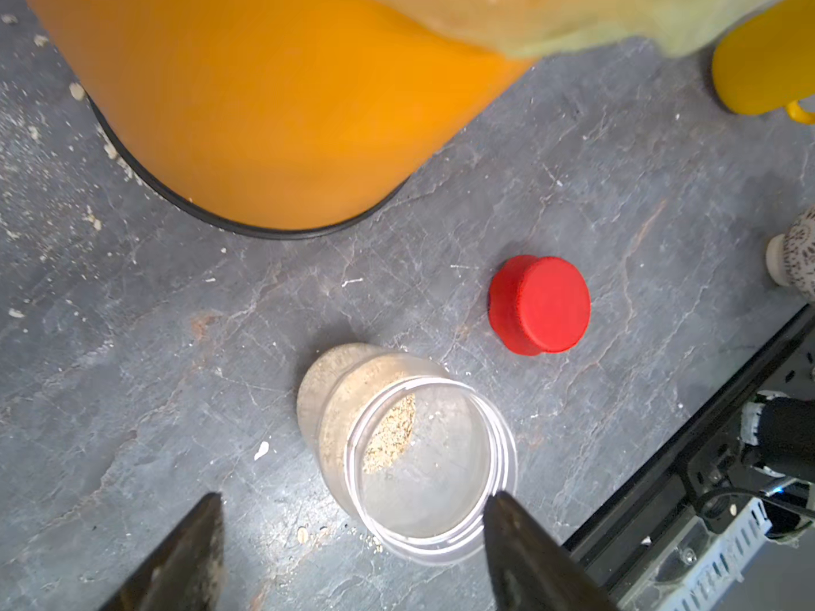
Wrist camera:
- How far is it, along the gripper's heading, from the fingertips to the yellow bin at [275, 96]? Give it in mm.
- around 47 mm
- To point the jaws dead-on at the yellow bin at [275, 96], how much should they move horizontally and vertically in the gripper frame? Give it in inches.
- left: 0.8 in, then up: 3.3 in
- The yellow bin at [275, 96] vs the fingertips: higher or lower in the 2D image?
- higher
